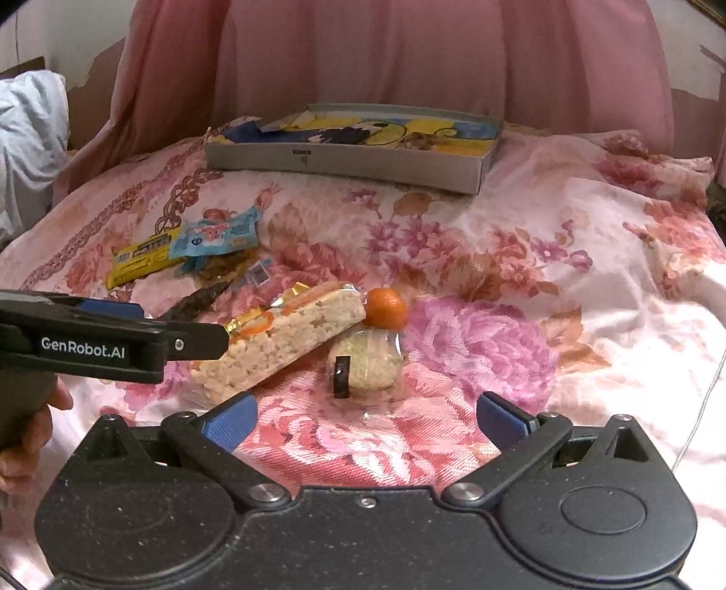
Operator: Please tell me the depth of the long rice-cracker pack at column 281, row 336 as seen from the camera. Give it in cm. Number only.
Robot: 20.7
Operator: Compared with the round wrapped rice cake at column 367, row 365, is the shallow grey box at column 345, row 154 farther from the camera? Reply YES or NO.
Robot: YES
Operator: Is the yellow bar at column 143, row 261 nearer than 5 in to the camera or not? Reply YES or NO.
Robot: NO
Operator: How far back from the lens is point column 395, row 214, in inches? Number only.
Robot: 11.6
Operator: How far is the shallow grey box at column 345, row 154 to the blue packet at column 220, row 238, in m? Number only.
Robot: 0.144
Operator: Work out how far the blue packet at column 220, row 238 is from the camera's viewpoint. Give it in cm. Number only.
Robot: 29.3
